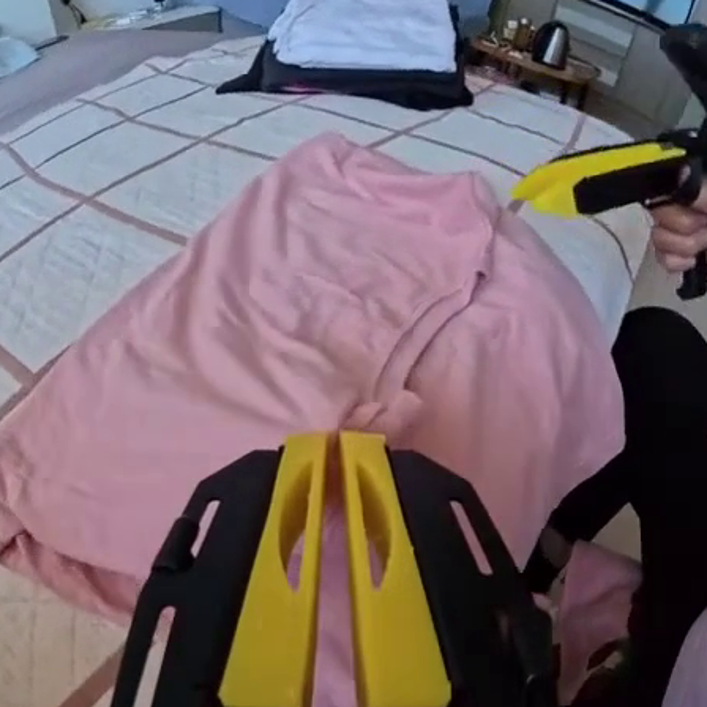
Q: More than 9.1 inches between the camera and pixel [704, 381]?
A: Yes.
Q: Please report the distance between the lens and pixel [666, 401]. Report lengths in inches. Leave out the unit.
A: 19.8
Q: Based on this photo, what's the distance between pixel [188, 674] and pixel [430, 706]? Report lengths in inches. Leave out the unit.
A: 1.5
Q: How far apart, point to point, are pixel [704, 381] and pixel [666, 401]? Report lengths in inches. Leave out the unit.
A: 2.5
